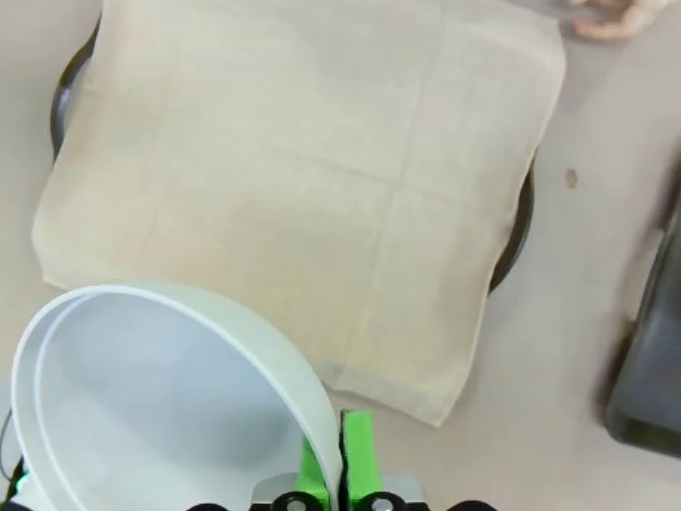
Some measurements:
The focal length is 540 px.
What's the camera depth reading for the mat at (296,153) (cm)?
=> about 43.8 cm
Measure the mat at (296,153) to the point at (603,424), straight line. Report lengths in cm.
=> about 35.1 cm
Calculate the distance from the white bowl at (148,391) to the round tray at (520,234). Report lengths in cm.
=> about 32.6 cm
Could you check if the round tray at (520,234) is closer to the camera than 95 cm?
=> yes
Depth estimate for the white bowl at (148,391), please. Report lengths in cm.
=> about 17.1 cm
The point at (151,125) and the point at (678,328): which is further from the camera?
=> the point at (151,125)
Where along the depth axis is the point at (575,347), counting from the camera (cm)?
=> about 41.2 cm
